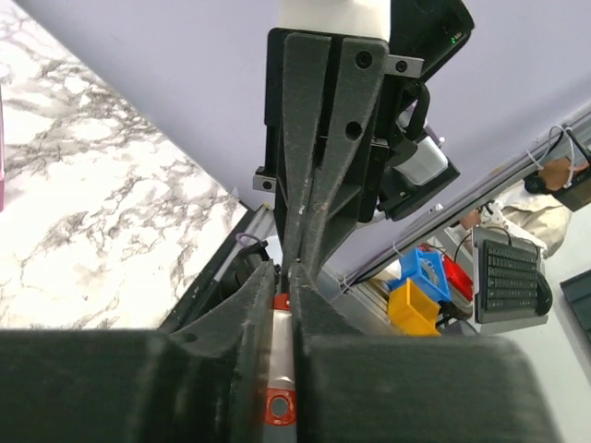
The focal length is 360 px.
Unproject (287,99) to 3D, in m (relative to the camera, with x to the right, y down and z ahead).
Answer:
(-0.005, -0.061, 0.174)

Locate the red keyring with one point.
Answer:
(276,406)

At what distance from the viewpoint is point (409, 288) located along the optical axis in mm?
1031

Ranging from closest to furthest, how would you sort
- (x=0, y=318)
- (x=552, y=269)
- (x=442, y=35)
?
(x=442, y=35), (x=0, y=318), (x=552, y=269)

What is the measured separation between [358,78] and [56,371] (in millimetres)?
164

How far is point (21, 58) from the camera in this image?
0.675 metres

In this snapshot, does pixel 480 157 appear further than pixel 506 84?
Yes

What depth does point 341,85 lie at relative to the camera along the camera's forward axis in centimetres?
16.9

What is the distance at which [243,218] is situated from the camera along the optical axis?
2.776 ft

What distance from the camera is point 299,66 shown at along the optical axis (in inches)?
6.75

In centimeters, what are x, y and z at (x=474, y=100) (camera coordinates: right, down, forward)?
(33.3, -23.8, 67.8)

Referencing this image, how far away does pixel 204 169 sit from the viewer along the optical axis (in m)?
0.895

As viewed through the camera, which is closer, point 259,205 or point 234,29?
point 234,29

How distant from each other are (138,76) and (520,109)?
801 millimetres

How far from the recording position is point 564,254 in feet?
8.058

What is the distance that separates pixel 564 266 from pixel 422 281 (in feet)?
6.777

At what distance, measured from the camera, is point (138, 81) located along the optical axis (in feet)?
2.689

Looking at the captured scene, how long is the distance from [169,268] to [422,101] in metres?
0.506
